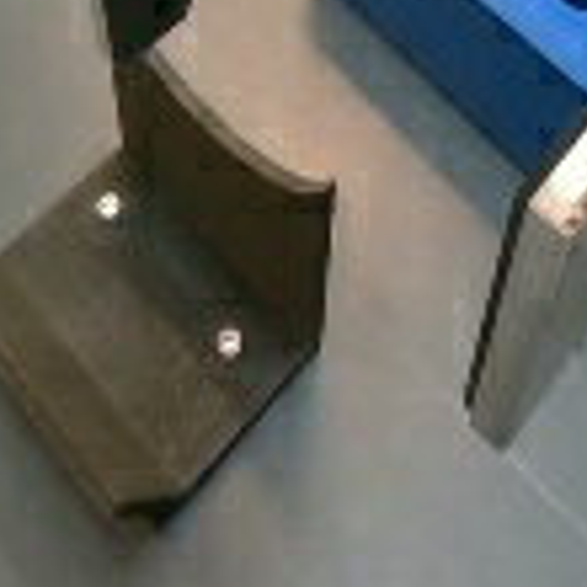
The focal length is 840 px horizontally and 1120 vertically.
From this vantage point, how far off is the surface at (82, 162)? 0.385 m.
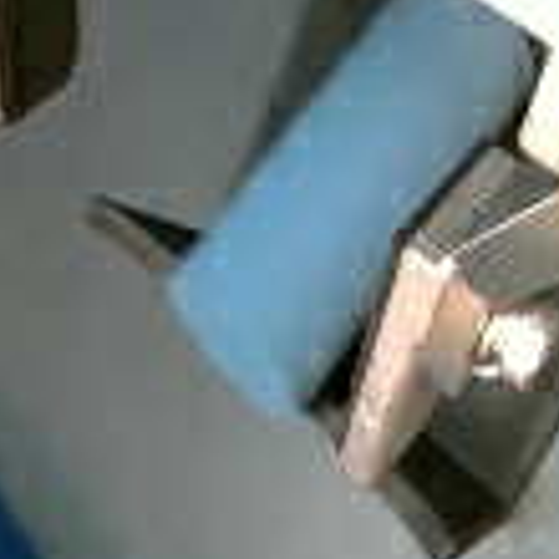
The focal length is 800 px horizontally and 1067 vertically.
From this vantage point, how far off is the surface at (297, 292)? 0.195 m.
